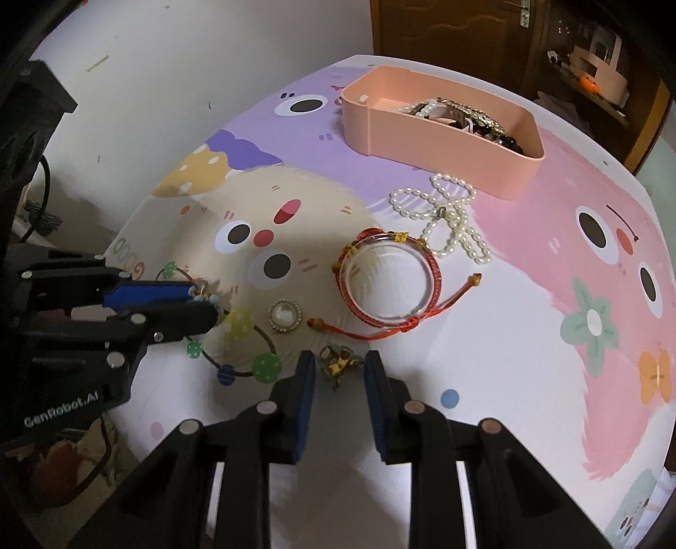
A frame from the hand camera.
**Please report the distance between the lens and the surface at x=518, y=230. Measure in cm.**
15.4 cm, roughly.

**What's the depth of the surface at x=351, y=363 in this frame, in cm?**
12.5 cm or so.

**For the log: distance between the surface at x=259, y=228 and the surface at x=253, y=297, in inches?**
I get 2.1 in.

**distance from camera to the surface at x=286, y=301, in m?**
Maybe 0.147 m.

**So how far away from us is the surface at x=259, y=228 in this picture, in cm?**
Depth: 17.3 cm.

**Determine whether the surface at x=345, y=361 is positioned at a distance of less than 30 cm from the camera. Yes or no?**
Yes.

